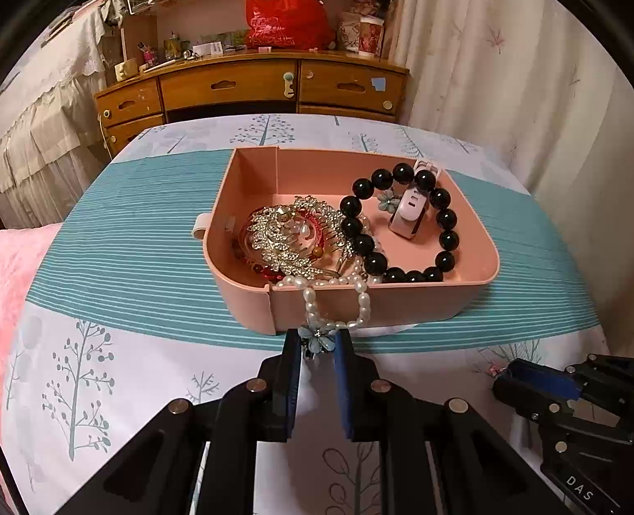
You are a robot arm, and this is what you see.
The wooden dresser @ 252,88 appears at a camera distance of 669 mm.
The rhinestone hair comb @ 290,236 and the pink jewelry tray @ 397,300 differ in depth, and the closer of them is the pink jewelry tray.
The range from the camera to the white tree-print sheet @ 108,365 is 110 mm.
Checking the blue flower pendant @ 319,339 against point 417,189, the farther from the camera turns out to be point 417,189.
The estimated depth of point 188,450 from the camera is 50 mm.
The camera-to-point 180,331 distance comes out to 133 mm.
